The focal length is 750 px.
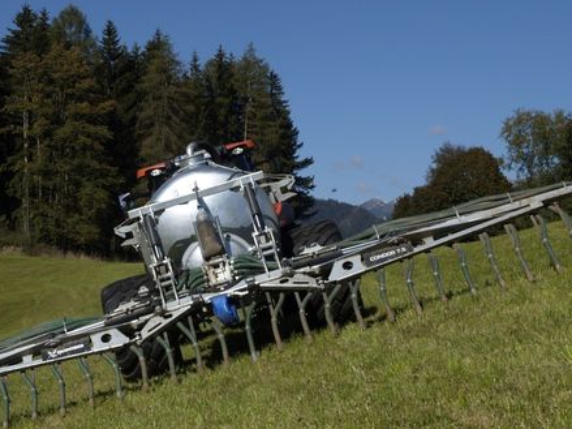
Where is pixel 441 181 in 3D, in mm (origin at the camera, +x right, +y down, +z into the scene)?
(14365, -3034, 71684)

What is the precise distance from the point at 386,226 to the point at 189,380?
276cm

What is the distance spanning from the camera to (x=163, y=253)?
26.6 ft

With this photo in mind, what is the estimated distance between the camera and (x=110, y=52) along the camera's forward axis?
238 ft

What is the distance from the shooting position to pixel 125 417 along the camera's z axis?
6057 mm

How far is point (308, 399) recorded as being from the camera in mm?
5022

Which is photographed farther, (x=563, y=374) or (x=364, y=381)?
(x=364, y=381)

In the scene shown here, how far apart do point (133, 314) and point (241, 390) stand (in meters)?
1.88

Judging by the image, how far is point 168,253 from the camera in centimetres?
830

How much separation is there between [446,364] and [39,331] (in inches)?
195

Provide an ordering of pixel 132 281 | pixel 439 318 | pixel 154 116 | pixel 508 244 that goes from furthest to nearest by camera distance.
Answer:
pixel 154 116, pixel 508 244, pixel 132 281, pixel 439 318

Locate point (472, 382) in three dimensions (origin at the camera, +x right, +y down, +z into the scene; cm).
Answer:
(105, 95, 436)

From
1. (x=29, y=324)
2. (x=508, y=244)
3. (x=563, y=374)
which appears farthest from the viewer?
(x=29, y=324)

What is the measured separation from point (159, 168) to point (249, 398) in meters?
4.48

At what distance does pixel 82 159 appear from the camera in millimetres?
55661

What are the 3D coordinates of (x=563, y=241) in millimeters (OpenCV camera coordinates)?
(4240, 420, 11959)

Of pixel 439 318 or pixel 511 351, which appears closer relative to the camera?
pixel 511 351

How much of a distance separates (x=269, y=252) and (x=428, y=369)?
2.94m

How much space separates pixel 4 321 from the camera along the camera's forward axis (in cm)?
1993

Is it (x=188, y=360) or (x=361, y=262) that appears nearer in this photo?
(x=361, y=262)

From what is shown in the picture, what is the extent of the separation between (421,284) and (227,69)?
65.4m

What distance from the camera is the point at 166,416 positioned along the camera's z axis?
5.70m

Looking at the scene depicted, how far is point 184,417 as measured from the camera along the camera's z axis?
18.0ft
